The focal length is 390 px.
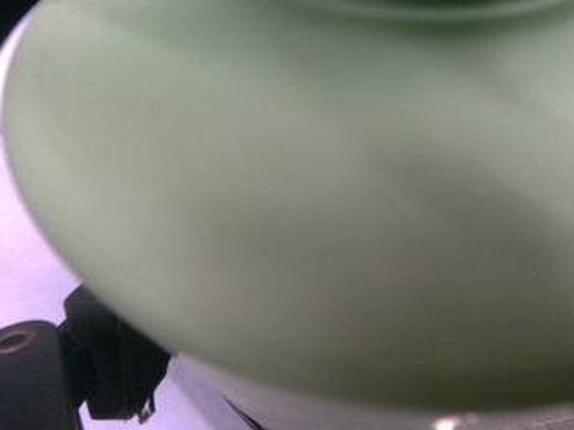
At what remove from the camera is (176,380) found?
25.2 cm

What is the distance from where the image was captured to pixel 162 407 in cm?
24.4

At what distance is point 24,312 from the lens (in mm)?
282

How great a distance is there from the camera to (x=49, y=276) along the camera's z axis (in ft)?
0.97

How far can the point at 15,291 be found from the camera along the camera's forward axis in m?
0.29
